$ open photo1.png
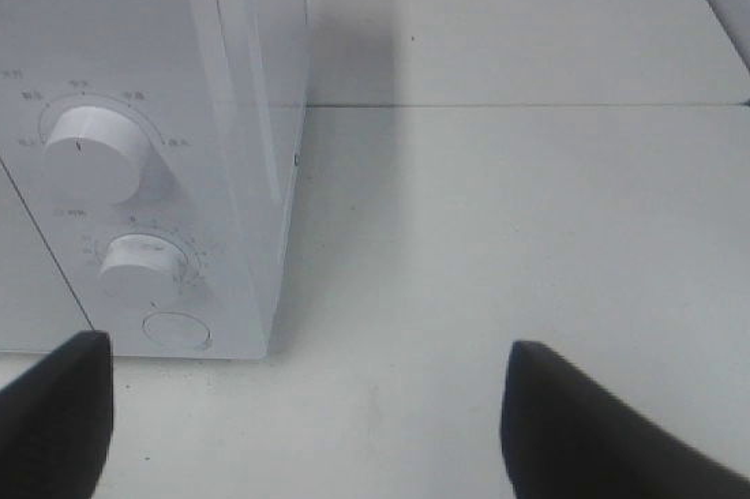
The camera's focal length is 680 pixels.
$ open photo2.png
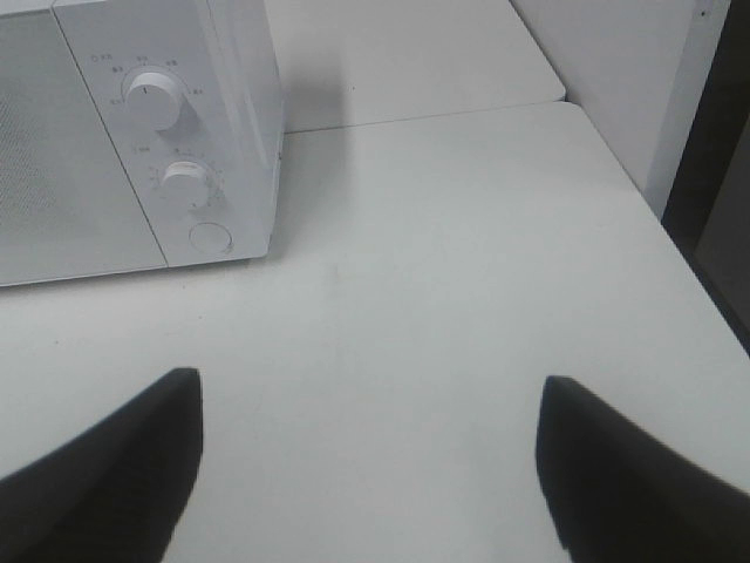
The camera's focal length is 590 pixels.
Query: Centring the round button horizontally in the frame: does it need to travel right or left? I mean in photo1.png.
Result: Right.
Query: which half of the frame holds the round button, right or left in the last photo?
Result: Left.
